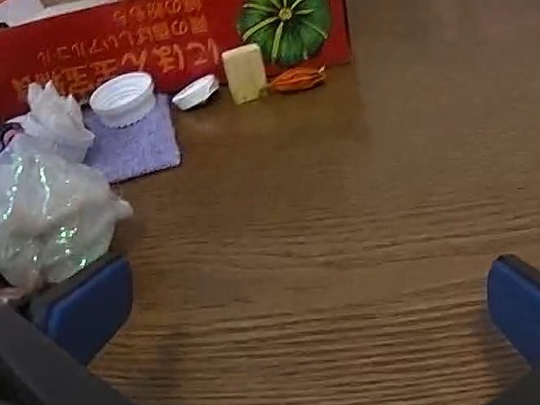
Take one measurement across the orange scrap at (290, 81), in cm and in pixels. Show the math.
Real span ≈ 3.6 cm
Edge pixels: (269, 89), (326, 70)
Span in the image = √((326 − 269)² + (89 − 70)²) = 60 px
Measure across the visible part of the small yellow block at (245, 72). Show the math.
Real span ≈ 3.3 cm
Edge pixels: (239, 47), (252, 101)
Span in the image = √((252 − 239)² + (101 − 47)²) = 56 px
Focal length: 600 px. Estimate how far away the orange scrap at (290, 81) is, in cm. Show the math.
Distance = focal length × real span / span in the image = 600 × 3.6 / 60 = 36.0 cm
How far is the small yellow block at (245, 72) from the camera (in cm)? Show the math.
Distance = focal length × real span / span in the image = 600 × 3.3 / 56 = 35.4 cm
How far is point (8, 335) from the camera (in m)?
0.074
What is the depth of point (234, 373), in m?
0.177
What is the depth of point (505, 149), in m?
0.264
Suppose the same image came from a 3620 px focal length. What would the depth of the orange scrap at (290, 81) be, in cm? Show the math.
Distance = focal length × real span / span in the image = 3620 × 3.6 / 60 = 217.2 cm
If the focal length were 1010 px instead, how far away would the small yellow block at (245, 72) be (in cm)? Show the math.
Distance = focal length × real span / span in the image = 1010 × 3.3 / 56 = 59.5 cm
